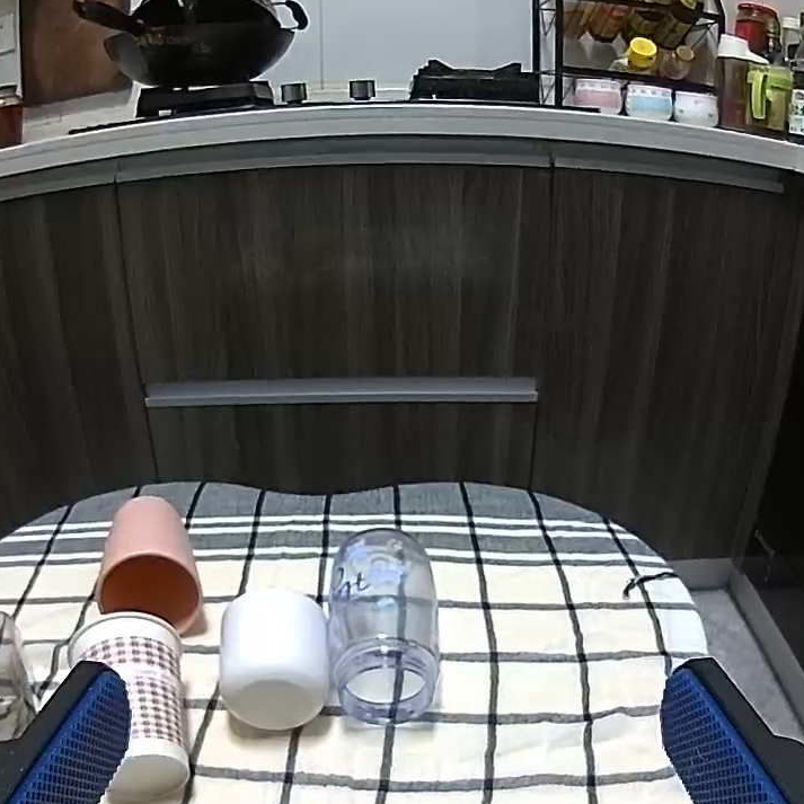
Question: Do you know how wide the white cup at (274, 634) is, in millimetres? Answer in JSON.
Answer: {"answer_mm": 61}

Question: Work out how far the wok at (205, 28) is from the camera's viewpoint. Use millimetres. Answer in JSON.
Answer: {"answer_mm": 872}

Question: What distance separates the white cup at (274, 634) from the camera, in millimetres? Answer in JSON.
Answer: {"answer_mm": 385}

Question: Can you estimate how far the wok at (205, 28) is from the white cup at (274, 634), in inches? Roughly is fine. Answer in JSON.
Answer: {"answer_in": 37}

